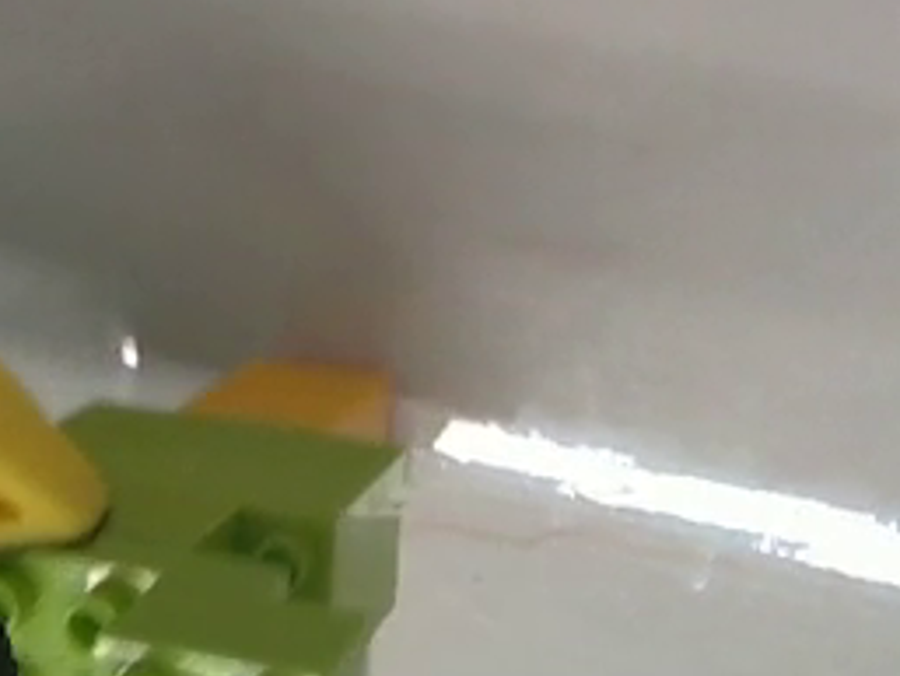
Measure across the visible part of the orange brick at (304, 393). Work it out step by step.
True span ≈ 3.8 cm
Edges: (223, 380), (396, 408)
Span in the image = √((396 − 223)² + (408 − 380)²) = 175 px
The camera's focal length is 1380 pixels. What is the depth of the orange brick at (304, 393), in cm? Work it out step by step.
Depth = focal length × true span / span in the image = 1380 × 3.8 / 175 = 30.0 cm
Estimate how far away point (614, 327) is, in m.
0.290
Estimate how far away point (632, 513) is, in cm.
29.7
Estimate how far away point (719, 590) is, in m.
0.295
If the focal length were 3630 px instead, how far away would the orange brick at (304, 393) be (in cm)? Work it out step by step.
Depth = focal length × true span / span in the image = 3630 × 3.8 / 175 = 78.8 cm
